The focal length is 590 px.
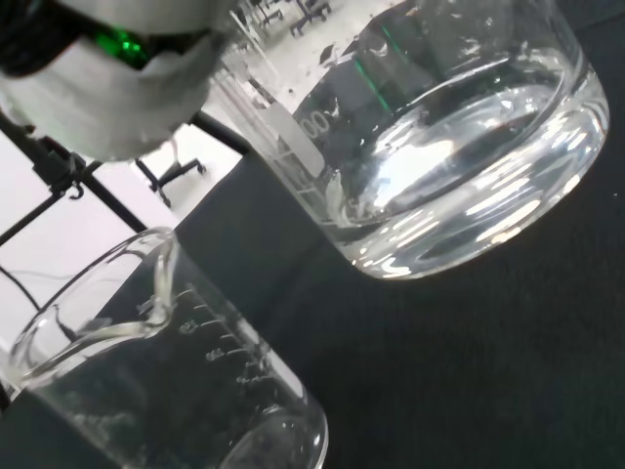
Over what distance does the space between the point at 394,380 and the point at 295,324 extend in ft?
0.273

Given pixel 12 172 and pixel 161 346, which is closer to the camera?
pixel 161 346

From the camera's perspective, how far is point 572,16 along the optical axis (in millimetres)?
403

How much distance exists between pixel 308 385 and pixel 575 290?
0.374 feet

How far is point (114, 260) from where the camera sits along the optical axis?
223 mm

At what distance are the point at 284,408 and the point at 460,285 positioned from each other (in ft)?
0.296

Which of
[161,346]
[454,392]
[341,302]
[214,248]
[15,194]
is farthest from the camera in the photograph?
[15,194]

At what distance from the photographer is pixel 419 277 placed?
270 millimetres

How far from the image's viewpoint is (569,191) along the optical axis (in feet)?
0.834

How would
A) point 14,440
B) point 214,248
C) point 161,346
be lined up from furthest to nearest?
point 214,248, point 14,440, point 161,346

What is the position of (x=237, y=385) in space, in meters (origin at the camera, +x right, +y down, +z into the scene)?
(-0.026, 0.050, 0.198)

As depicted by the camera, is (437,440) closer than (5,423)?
Yes

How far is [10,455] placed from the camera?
0.375m

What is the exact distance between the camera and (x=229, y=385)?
197 millimetres

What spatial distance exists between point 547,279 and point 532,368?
42 millimetres

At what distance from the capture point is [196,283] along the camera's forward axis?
192 millimetres

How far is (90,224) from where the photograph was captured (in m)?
2.191

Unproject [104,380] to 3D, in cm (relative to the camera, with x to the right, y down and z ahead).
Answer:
(-6.1, 4.2, 17.5)

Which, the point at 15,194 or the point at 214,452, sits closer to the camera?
the point at 214,452

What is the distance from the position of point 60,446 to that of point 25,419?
0.246 ft

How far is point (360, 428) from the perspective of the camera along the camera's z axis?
0.718ft

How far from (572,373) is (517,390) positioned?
18 mm

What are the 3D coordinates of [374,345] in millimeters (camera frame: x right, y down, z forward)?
(25, 46, 251)
